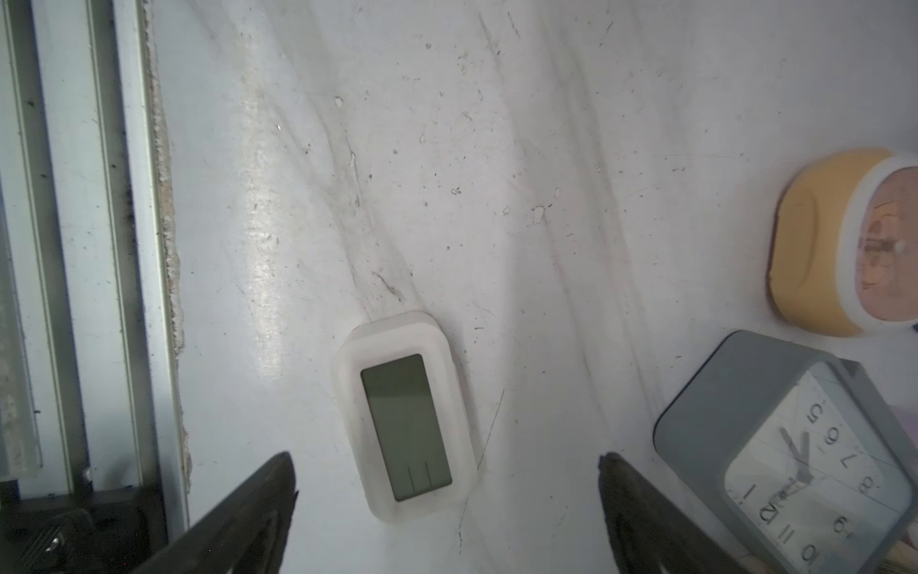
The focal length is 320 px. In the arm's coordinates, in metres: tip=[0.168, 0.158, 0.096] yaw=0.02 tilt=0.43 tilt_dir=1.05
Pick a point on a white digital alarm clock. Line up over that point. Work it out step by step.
White digital alarm clock: pixel (404, 422)
Going straight down, the gripper lands at: (423, 395)
Gap right in the image ≈ -0.008 m
Gap up in the image ≈ -0.011 m
Image right, in the arm's axes = (cos(yaw), sin(yaw)) = (cos(0.02), sin(0.02)) = (1.000, 0.020)
Image up, in the arm's axes = (-sin(yaw), cos(yaw)) = (-0.020, 1.000)
Move = gap right × image right + gap up × image up = -0.008 × (1.000, 0.020) + (-0.011) × (-0.020, 1.000) = (-0.008, -0.011) m
Goal = tip + move = (0.168, 0.158) + (-0.008, -0.011) = (0.160, 0.147) m
Length of the move = √((-0.008)² + (-0.011)²) = 0.014 m
Already lined up (within 0.02 m)? 0.014 < 0.02, so yes
